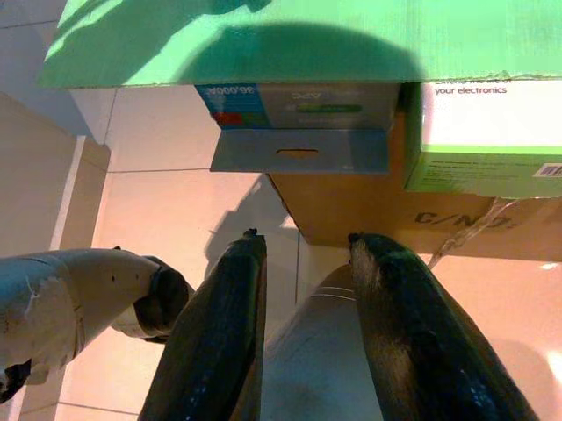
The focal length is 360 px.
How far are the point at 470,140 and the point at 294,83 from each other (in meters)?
0.095

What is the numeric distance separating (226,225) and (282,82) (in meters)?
0.610

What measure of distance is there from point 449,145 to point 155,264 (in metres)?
0.351

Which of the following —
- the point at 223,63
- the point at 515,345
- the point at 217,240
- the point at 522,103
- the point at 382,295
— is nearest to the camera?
the point at 382,295

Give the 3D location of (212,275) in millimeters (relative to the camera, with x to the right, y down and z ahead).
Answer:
(-15, 13, 73)

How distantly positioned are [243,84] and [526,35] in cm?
14.5

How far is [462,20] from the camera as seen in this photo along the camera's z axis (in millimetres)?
176

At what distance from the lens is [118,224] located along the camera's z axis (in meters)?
0.853

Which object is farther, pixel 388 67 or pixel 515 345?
pixel 515 345

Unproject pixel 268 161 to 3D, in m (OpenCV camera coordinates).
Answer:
(-0.011, -0.035, 0.236)

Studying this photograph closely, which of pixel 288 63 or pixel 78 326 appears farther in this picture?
pixel 78 326

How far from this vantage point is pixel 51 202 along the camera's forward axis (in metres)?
0.777

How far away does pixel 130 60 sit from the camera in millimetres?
208

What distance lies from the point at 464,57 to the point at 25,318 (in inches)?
11.49

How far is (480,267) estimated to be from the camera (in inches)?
25.81

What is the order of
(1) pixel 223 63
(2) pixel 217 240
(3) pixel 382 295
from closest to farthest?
(3) pixel 382 295
(1) pixel 223 63
(2) pixel 217 240

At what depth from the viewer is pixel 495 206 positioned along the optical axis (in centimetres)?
36.2

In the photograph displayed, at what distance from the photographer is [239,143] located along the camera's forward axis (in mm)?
246

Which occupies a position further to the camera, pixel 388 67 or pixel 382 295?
pixel 388 67

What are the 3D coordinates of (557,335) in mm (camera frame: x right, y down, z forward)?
(478, 214, 608)

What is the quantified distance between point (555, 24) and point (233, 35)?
16.5 centimetres

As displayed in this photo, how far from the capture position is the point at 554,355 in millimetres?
602

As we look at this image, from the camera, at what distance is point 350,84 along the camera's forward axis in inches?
7.30
